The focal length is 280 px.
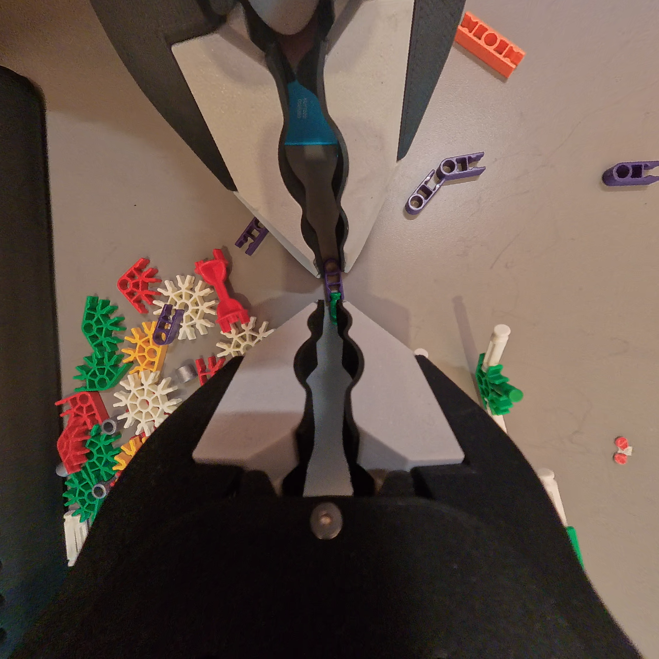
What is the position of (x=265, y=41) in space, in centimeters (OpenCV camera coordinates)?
(-2.0, -9.0, 8.6)

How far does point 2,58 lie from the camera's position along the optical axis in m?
0.166

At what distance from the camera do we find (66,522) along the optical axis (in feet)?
0.569

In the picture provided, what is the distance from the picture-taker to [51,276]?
0.171 metres

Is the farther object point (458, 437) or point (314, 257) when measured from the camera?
point (314, 257)

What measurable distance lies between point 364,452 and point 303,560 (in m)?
0.030

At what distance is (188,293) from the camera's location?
163 mm

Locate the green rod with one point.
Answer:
(334, 305)

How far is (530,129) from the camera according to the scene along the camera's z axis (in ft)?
0.491

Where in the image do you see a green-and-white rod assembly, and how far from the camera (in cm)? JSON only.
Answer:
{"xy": [495, 385], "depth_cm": 13.1}

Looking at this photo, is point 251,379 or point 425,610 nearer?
point 425,610

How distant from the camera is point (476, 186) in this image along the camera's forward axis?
6.04 inches

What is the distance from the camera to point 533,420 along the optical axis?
158 mm

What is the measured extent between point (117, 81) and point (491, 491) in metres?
0.262

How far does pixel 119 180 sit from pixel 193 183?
46 millimetres

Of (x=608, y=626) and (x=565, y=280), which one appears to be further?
(x=565, y=280)

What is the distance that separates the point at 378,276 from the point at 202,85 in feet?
0.362

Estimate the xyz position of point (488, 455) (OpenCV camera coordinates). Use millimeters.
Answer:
(37, 29, 64)

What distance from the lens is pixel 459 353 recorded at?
0.522 feet

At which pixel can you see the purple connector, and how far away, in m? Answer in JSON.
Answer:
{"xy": [332, 281], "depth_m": 0.160}
